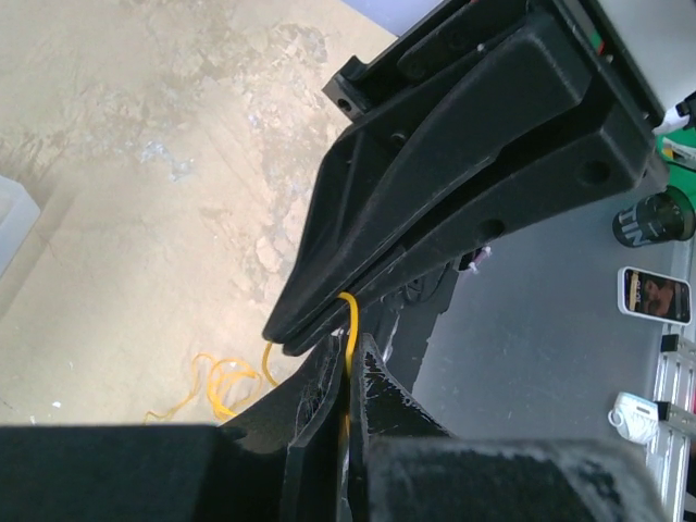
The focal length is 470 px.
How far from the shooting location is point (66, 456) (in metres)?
0.03

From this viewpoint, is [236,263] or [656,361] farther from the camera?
[656,361]

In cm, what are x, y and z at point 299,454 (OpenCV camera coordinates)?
(-0.6, 2.4, 5.9)

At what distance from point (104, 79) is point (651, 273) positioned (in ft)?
2.75

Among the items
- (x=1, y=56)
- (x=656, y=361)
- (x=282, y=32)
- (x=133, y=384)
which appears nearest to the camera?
(x=133, y=384)

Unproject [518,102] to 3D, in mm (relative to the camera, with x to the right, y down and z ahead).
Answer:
(42, -39, 113)

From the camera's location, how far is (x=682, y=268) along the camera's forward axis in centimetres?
78.4

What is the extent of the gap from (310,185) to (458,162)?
1.579 feet

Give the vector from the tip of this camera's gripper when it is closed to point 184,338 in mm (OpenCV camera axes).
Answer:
(-174, 56, 358)

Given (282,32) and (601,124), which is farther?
(282,32)

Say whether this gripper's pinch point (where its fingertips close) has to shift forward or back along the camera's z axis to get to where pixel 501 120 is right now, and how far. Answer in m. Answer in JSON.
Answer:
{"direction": "back", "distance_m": 0.031}

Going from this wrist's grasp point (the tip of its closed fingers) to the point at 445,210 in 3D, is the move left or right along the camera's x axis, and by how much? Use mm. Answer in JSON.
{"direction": "right", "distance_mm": 28}

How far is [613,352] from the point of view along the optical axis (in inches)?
27.13

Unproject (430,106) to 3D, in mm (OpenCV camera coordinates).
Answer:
(25, -48, 143)

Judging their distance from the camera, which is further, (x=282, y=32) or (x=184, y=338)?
(x=282, y=32)

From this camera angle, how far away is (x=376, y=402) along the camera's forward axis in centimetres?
8.8

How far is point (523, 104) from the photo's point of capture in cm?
11.3

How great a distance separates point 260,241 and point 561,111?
1.555ft

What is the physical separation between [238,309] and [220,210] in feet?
0.39

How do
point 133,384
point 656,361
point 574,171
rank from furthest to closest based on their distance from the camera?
point 656,361
point 133,384
point 574,171

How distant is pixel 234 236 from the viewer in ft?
1.80

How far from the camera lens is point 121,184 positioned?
0.52 metres

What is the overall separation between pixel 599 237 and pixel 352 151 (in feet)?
2.28

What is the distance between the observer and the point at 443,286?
616mm

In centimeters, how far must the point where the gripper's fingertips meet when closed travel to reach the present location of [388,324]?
43.7

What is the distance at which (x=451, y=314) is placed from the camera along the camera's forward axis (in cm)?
61.1

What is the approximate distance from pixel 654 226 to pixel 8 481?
2.648ft
